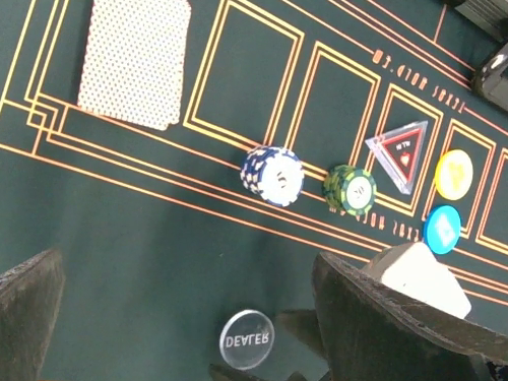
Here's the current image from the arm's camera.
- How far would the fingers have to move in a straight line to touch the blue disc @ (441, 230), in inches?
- 15.4 in
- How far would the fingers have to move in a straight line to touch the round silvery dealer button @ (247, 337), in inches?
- 9.6 in
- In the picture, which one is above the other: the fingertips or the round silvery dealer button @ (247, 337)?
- the fingertips
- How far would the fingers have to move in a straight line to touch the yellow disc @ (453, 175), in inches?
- 15.9 in
